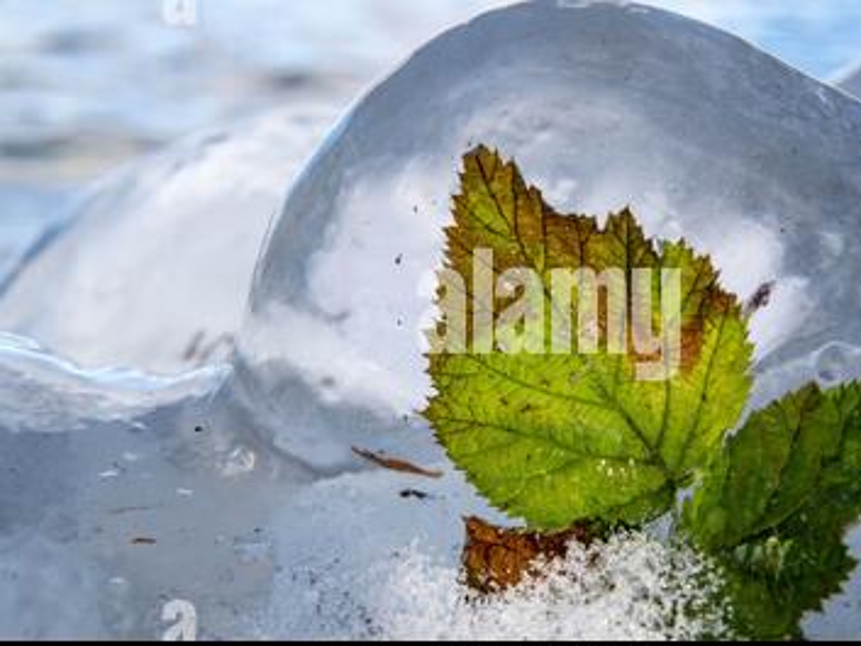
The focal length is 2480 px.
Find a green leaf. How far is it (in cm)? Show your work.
Pixel: (576, 391)
Edge pixels: (464, 157), (669, 508)
Size in the image = sqrt((669 - 464)^2 + (508 - 157)^2) = 406 px
Actual size: about 5.9 cm
Depth = focal length * actual size / size in the image = 2480 * 5.9 / 406 = 36.0 cm
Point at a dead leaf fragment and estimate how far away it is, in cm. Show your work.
Pixel: (510, 554)
Edge pixels: (462, 561), (589, 537)
Size in the image = sqrt((589 - 462)^2 + (561 - 537)^2) = 129 px
Actual size: about 1.9 cm
Depth = focal length * actual size / size in the image = 2480 * 1.9 / 129 = 36.5 cm
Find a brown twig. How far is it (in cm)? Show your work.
Pixel: (396, 464)
Edge pixels: (352, 449), (440, 476)
Size in the image = sqrt((440 - 352)^2 + (476 - 449)^2) = 92 px
Actual size: about 1.6 cm
Depth = focal length * actual size / size in the image = 2480 * 1.6 / 92 = 43.1 cm
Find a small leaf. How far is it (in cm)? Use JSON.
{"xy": [808, 493], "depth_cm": 35.5}
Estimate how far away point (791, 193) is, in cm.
43.0
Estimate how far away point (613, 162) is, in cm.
43.2
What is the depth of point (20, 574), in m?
0.411
